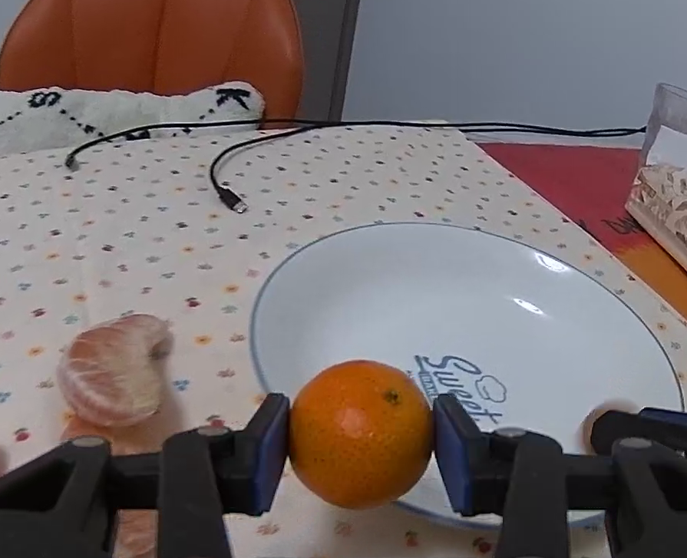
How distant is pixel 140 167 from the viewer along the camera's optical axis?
17.46 inches

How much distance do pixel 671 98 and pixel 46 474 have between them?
58.9 cm

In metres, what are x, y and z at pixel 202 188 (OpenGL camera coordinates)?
(-0.109, 0.069, -0.427)

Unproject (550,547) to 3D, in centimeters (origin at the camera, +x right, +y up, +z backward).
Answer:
(2.7, -3.5, -6.5)

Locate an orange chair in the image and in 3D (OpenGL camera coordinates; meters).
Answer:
(153,28), at (-0.299, 0.388, -0.794)

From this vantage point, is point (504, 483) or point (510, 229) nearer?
point (504, 483)

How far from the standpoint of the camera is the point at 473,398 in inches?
10.61

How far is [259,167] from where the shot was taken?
0.469 m

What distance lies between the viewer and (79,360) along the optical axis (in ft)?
0.701

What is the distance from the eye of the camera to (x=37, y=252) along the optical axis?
327 mm

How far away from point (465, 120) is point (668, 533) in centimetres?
136.4

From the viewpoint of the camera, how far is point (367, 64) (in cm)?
171.6

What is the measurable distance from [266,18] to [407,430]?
2.504 ft

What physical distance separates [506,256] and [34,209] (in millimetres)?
326

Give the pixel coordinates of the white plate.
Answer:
[448,288]

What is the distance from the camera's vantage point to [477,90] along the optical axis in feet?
4.182

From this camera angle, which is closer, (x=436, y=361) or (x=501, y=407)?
(x=501, y=407)

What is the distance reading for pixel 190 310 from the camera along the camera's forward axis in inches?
11.97

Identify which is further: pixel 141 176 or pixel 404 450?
pixel 141 176
